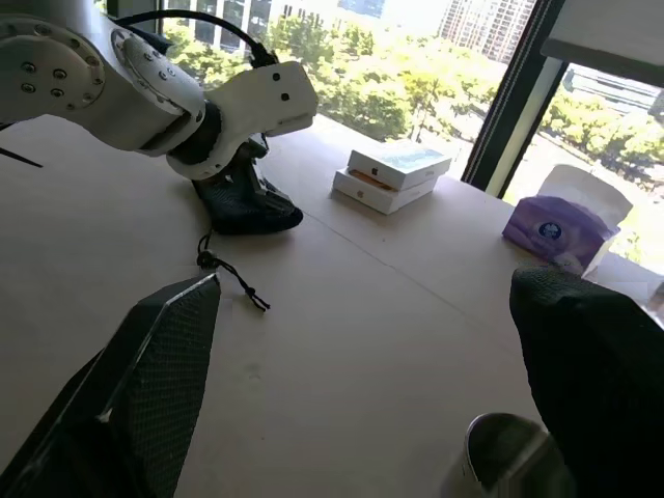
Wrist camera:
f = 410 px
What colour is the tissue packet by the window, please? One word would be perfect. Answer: Purple
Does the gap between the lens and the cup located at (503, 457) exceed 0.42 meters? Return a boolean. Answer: false
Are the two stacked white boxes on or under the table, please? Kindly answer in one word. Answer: On
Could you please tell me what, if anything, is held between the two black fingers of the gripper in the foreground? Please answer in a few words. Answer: Nothing between the fingers
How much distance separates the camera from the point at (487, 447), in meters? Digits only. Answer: 0.219
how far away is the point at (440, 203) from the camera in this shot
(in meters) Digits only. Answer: 0.626
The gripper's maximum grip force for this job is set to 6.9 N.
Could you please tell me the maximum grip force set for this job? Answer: The maximum grip force is set to 6.9 N.
